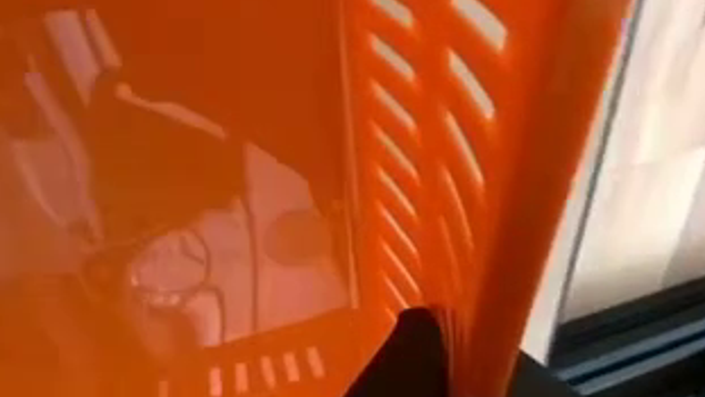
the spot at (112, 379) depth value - 202mm.
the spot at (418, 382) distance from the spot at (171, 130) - 110mm.
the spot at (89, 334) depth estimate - 193mm.
